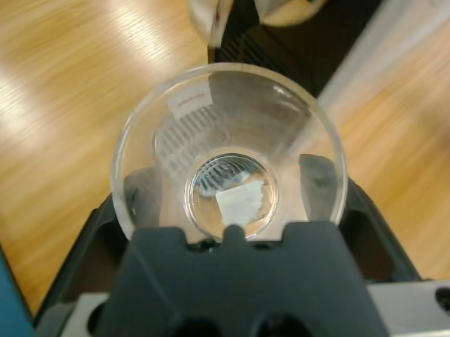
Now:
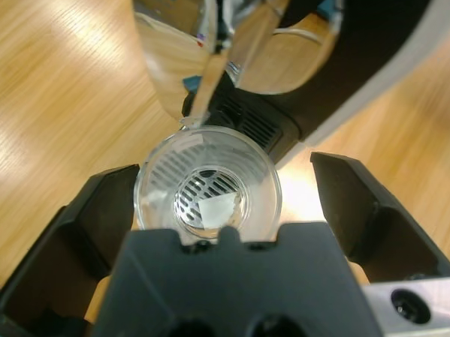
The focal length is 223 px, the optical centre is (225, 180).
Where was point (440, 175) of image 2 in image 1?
out of view
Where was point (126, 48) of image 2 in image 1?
[166, 26]
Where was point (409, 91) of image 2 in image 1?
[430, 120]
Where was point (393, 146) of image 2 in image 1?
[405, 167]
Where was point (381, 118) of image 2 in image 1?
[397, 138]
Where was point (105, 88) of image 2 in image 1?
[138, 56]
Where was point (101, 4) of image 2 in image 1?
out of view
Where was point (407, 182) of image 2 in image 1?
[415, 206]
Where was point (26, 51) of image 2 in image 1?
[75, 10]
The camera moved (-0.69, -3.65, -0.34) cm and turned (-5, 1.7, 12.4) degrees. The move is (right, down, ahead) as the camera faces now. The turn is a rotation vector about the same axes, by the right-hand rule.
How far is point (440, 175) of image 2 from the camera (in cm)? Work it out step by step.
Match in image 1: out of view, so can't triangulate
Depth ≈ 23.2 cm
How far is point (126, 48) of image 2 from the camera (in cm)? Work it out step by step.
Match in image 1: (166, 26)
Lens distortion: small
Corrected for the turn = (166, 26) rotated by (5, -1.7, -12.4) degrees = (118, 12)
Parallax in y = 12 - 48 = -36 px
Pixels from centre = 12 - 180 = -168 px
Depth = (focal length × move down - pixels from centre × move ahead) / parallax = (223 × (-3.65) - (-168) × (-0.34)) / (-36) = (-813.95 - 57.12) / (-36) = -871.07 / (-36) = 24.2 cm
